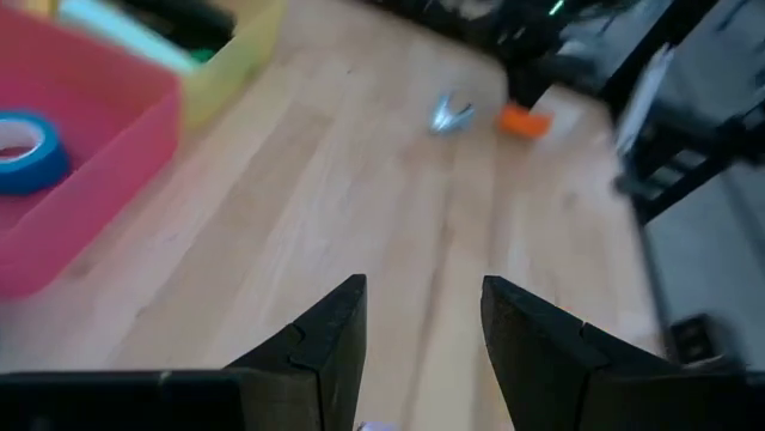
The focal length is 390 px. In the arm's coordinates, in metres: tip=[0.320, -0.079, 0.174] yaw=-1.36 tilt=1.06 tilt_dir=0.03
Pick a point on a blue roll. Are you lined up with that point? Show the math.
Blue roll: pixel (32, 171)
Going straight down, the gripper lands at: (313, 422)
Offset right in the picture ≈ -0.218 m
Offset up in the picture ≈ 0.140 m
Picture right, in the arm's axes = (cos(yaw), sin(yaw)) = (cos(-1.36), sin(-1.36)) = (0.209, -0.978)
Picture up, in the arm's axes = (-sin(yaw), cos(yaw)) = (0.978, 0.209)
Move = offset right * picture right + offset up * picture up = -0.218 * (0.209, -0.978) + 0.140 * (0.978, 0.209) = (0.091, 0.242) m
Goal = tip + move = (0.320, -0.079) + (0.091, 0.242) = (0.411, 0.163) m
Distance to move = sqrt(0.091^2 + 0.242^2) = 0.259 m
Lined up (within 0.02 m)? 0.259 >= 0.02, so no
